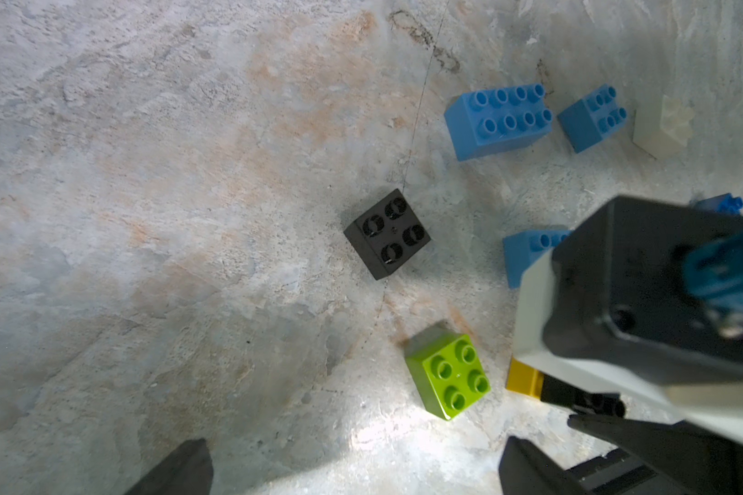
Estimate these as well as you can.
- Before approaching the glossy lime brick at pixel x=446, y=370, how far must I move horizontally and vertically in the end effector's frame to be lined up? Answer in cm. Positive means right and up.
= (+4.7, -2.2)
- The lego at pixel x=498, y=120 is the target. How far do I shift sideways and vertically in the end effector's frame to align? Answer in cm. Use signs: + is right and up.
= (+8.9, +8.4)
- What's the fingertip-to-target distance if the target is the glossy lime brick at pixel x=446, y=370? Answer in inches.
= 3.1
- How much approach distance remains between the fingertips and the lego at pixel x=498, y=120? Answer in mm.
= 148
